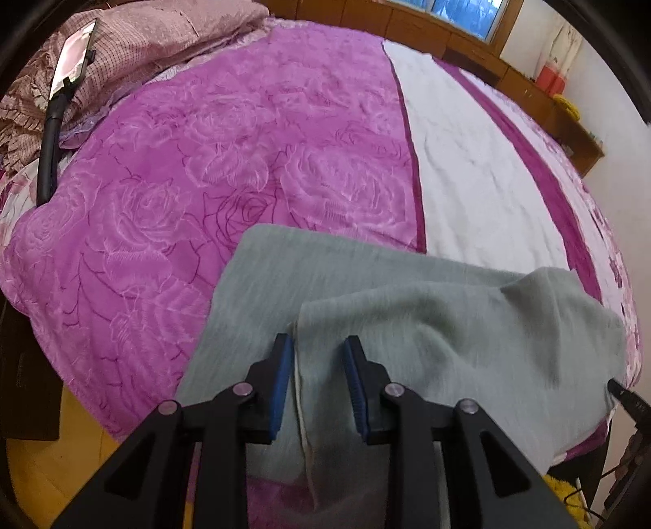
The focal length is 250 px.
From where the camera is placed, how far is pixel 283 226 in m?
0.147

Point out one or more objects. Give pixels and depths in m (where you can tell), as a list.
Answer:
- wooden headboard [468, 45]
- pink rose-pattern blanket [183, 183]: 0.160 m
- holder [50, 146]

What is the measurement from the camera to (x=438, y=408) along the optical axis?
7.1cm

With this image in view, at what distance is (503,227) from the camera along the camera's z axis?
0.209 meters

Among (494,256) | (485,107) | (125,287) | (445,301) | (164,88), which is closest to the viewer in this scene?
(125,287)

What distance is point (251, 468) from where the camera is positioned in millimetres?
88

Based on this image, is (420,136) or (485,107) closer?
(420,136)

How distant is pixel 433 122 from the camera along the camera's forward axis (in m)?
0.301

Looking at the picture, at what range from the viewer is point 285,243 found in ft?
0.464

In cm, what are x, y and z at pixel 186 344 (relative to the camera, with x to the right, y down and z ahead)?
(-6.4, 3.3, 10.9)

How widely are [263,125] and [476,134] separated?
37.2 centimetres

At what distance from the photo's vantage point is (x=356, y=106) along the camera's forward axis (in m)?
0.278

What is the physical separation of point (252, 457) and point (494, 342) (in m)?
0.161

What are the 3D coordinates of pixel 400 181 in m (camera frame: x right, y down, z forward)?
(0.075, -0.084, 0.198)

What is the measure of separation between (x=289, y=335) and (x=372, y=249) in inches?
2.91

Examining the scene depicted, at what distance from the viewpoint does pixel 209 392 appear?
97 mm

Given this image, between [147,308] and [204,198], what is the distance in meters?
0.086

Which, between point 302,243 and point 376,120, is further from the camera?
point 376,120
